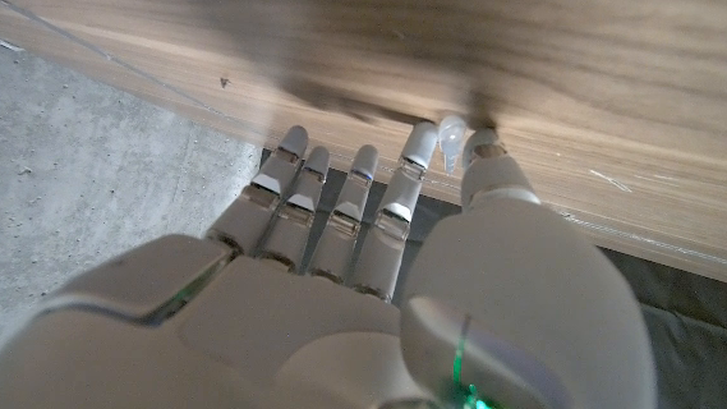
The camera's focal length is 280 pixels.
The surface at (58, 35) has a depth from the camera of 21.1 centimetres.
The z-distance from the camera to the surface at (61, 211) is 40.4 centimetres.
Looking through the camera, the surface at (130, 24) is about 14.5 centimetres away.
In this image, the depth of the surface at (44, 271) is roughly 40.1 centimetres.
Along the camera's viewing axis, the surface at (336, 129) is 24.2 centimetres out.
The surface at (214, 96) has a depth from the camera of 25.8 centimetres.
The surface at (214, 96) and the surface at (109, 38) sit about 8.2 centimetres from each other.
